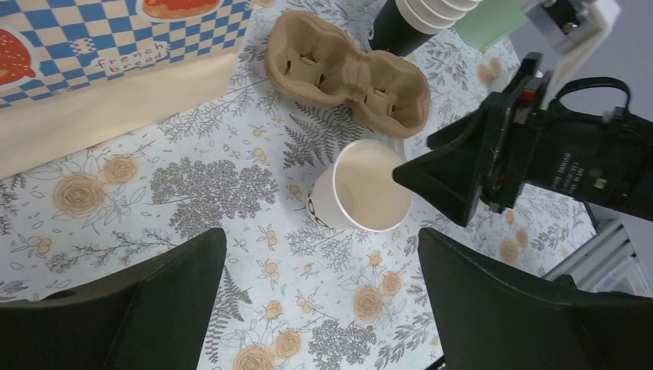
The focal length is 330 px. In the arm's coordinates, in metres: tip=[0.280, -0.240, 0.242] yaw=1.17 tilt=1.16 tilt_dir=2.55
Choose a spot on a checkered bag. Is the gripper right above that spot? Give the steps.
Checkered bag: pixel (78, 44)
Where the gripper would land: (239, 254)
Gap right in the image ≈ -0.128 m
Gap up in the image ≈ 0.113 m
Image right, in the arm's axes = (cos(yaw), sin(yaw)) = (cos(1.17), sin(1.17)) = (0.390, 0.921)
Image up, in the arm's axes = (-sin(yaw), cos(yaw)) = (-0.921, 0.390)
Move = gap right × image right + gap up × image up = -0.128 × (0.390, 0.921) + 0.113 × (-0.921, 0.390) = (-0.154, -0.074) m
Goal = tip + move = (0.280, -0.240) + (-0.154, -0.074) = (0.126, -0.314) m
Length of the move = √((-0.154)² + (-0.074)²) = 0.171 m
Lined up (within 0.02 m)? 0.171 ≥ 0.02, so no
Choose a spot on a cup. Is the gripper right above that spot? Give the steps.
Cup: pixel (356, 200)
Where the gripper would land: (239, 254)
Gap right in the image ≈ 0.122 m
Gap up in the image ≈ 0.064 m
Image right, in the arm's axes = (cos(yaw), sin(yaw)) = (cos(1.17), sin(1.17)) = (0.390, 0.921)
Image up, in the arm's axes = (-sin(yaw), cos(yaw)) = (-0.921, 0.390)
Move = gap right × image right + gap up × image up = 0.122 × (0.390, 0.921) + 0.064 × (-0.921, 0.390) = (-0.011, 0.137) m
Goal = tip + move = (0.280, -0.240) + (-0.011, 0.137) = (0.269, -0.103) m
Length of the move = √((-0.011)² + 0.137²) = 0.137 m
Lined up (within 0.02 m)? 0.137 ≥ 0.02, so no
